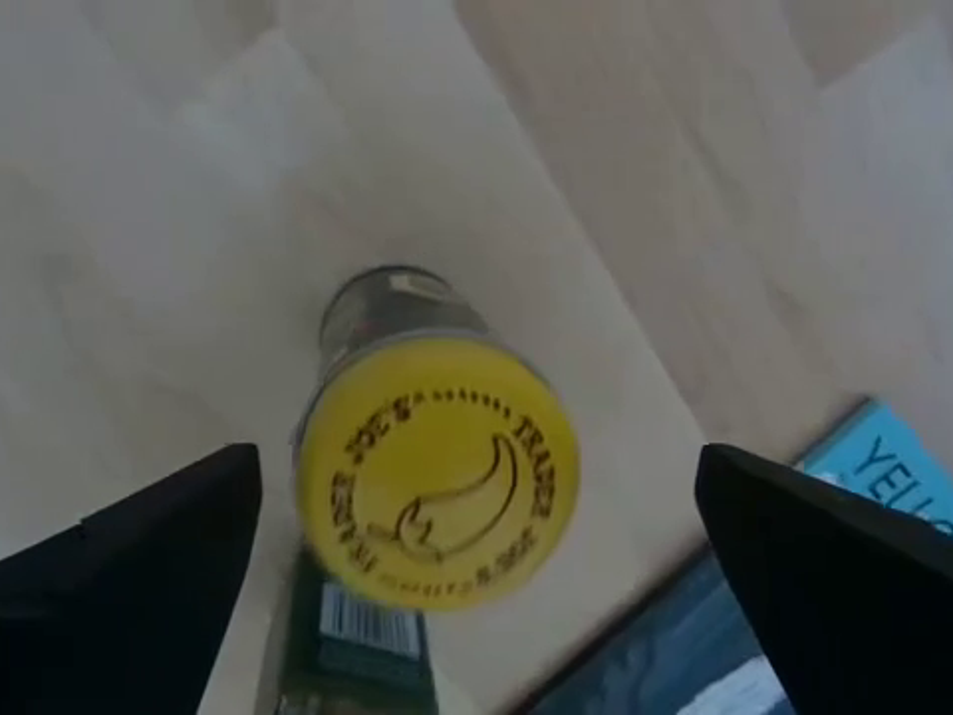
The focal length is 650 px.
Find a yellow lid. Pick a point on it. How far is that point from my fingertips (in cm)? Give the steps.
Where the fingertips would meet: at (494, 469), depth ≈ 10.9 cm
Yellow lid: at (437, 471), depth ≈ 10.4 cm
Ahead = object depth − fingertip depth = 10.4 − 10.9 = -0.5 cm
Right of the fingertips ≈ -1.0 cm
Down from the fingertips ≈ 0.0 cm
Total distance = √(ahead² + right² + down²) = √((-0.5)² + (-1.0)² + 0.0²) = 1.1 cm
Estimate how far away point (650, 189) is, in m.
0.20
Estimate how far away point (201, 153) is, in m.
0.19
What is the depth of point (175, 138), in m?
0.18
